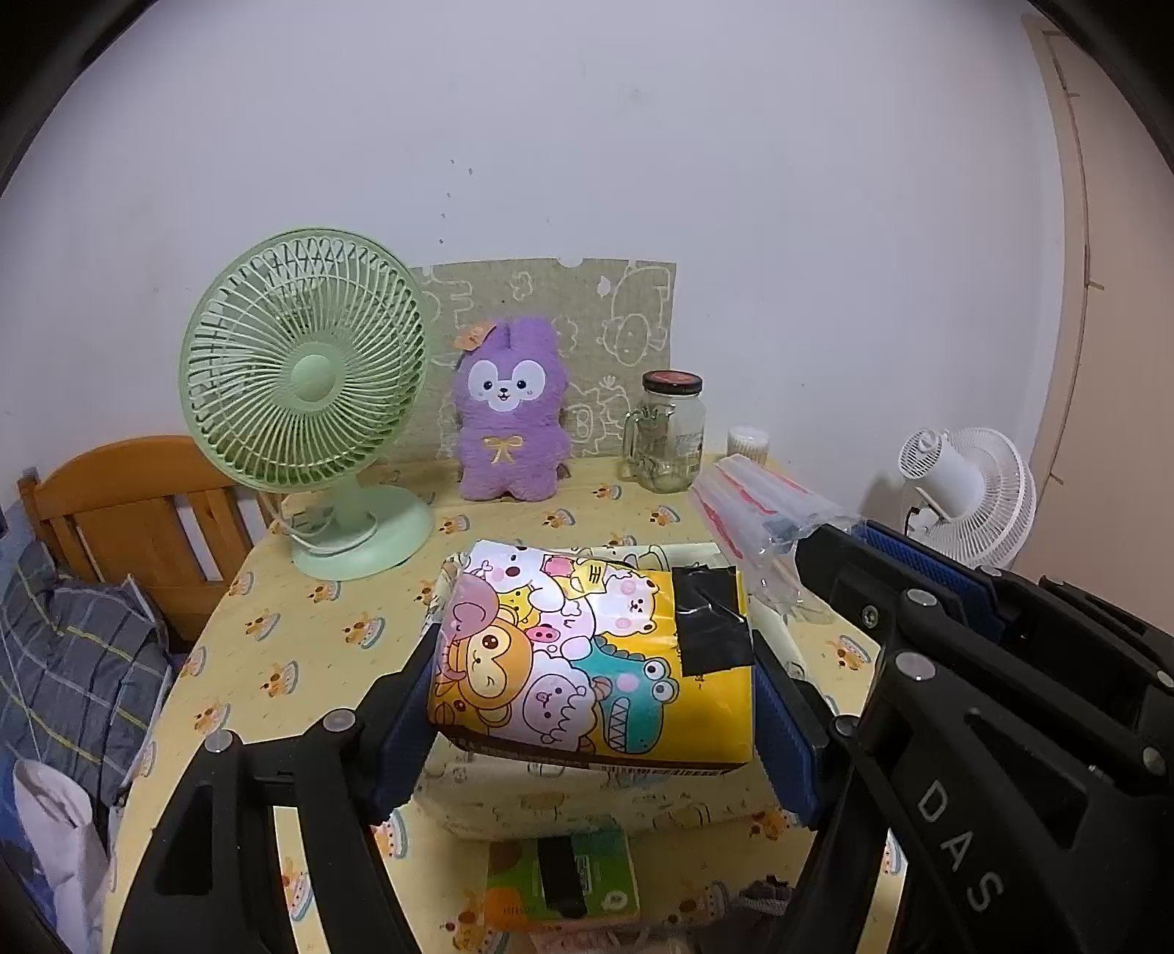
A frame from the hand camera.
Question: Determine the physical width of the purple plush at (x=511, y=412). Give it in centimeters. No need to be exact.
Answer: 12 centimeters

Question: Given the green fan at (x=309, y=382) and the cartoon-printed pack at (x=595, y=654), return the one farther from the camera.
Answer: the green fan

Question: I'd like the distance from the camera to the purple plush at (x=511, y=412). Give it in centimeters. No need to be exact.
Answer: 49 centimeters

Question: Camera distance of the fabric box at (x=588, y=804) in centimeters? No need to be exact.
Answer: 17 centimeters

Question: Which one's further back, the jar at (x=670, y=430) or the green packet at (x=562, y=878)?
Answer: the jar

